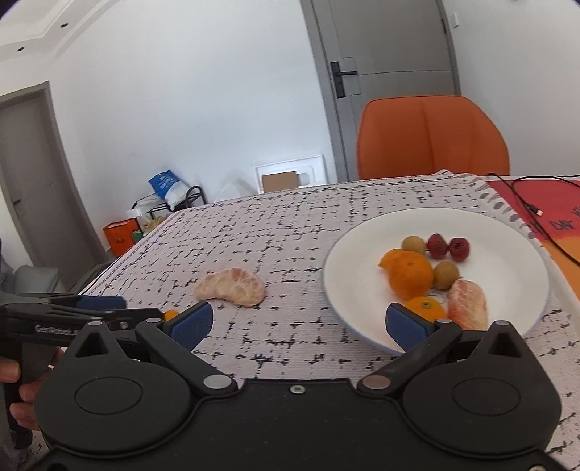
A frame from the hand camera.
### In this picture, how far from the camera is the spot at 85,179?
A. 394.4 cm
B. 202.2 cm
B. 202.2 cm

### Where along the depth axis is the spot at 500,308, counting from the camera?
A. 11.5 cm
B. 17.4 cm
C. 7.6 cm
B. 17.4 cm

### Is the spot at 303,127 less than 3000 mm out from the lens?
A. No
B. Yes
B. Yes

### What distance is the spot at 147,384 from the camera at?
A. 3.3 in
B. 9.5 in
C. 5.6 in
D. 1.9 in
D. 1.9 in

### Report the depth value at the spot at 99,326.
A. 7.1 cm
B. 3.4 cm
A. 7.1 cm

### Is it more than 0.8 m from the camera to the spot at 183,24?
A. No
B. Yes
B. Yes

